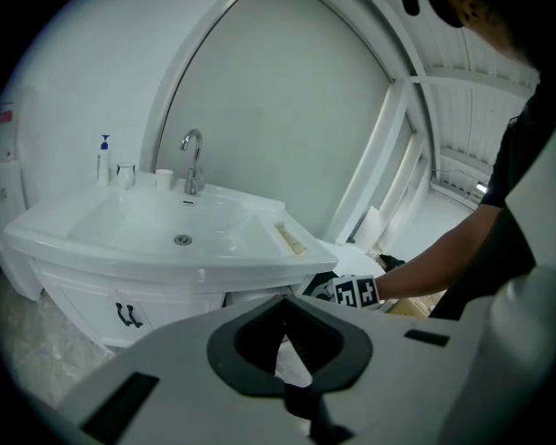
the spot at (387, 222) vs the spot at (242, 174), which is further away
spot at (387, 222)
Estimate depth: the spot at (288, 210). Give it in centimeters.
111.2
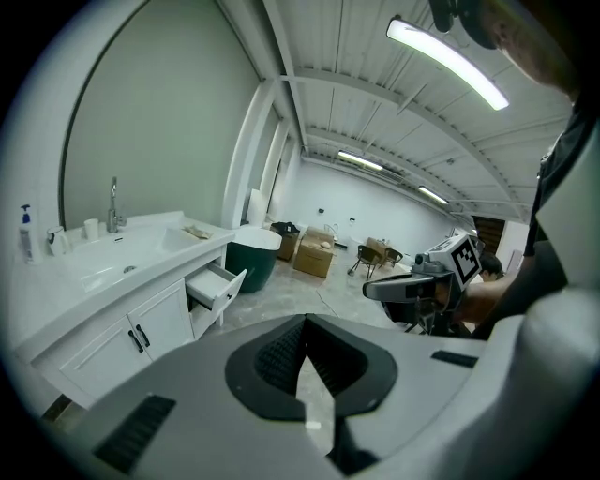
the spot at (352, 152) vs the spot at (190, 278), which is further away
spot at (352, 152)
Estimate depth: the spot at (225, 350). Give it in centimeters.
5.4
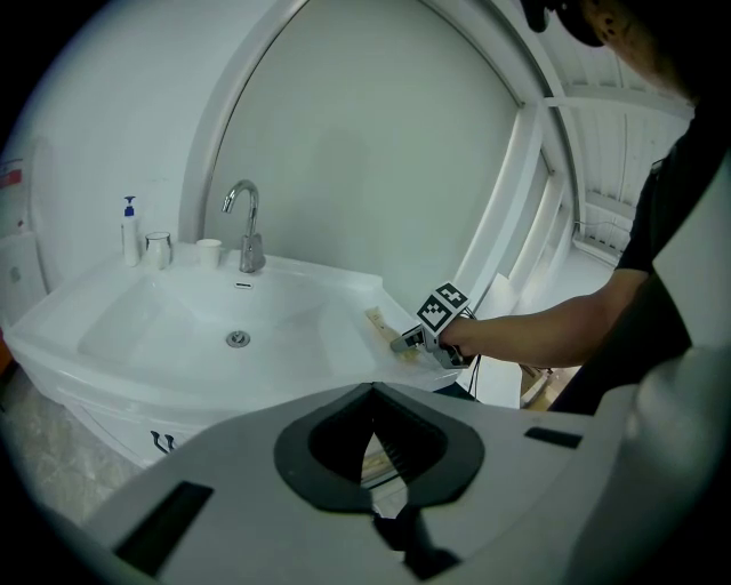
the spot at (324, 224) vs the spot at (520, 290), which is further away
spot at (520, 290)
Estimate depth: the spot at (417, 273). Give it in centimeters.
108.9
